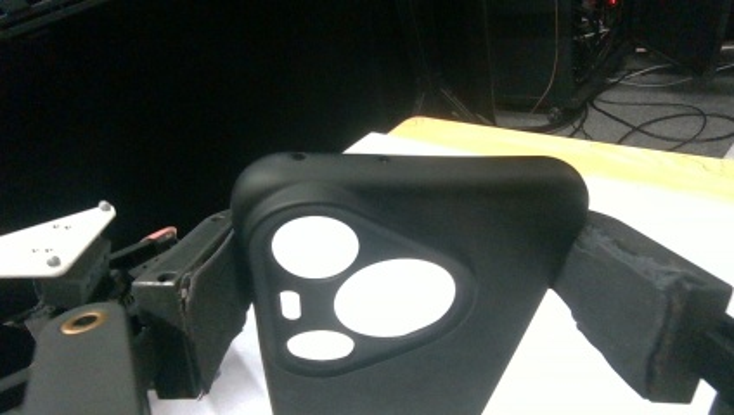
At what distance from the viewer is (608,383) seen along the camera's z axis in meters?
0.242

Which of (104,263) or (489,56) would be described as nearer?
(104,263)

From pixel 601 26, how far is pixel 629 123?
0.433 metres

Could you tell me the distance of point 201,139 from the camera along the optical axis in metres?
1.005

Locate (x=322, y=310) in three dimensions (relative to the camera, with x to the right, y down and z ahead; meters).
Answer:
(-0.010, 0.023, 0.085)

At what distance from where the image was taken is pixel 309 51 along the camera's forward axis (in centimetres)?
119.8

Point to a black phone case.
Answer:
(407, 286)

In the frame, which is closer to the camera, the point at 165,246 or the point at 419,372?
the point at 419,372

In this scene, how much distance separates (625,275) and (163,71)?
104.7 cm

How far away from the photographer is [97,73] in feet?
2.652

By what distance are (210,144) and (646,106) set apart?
1634mm

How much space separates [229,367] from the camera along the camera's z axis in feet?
1.151

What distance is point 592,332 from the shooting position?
80mm

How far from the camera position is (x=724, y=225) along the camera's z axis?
303 millimetres

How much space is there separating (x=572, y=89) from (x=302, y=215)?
1703mm

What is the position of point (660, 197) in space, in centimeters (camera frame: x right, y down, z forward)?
(27.3, -0.9, 34.5)

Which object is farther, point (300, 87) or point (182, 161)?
point (300, 87)

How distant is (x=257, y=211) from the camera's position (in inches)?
2.93
